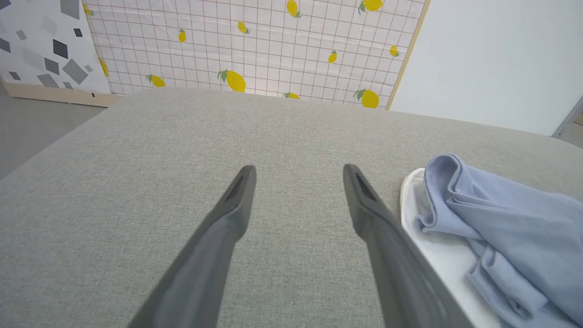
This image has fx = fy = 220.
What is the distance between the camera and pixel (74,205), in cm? approximately 20.7 cm
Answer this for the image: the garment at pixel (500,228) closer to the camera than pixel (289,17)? yes
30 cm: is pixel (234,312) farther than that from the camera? no
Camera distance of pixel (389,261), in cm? approximately 6.4 cm
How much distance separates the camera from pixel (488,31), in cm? approximately 94.5 cm
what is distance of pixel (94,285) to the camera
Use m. approximately 0.158 m
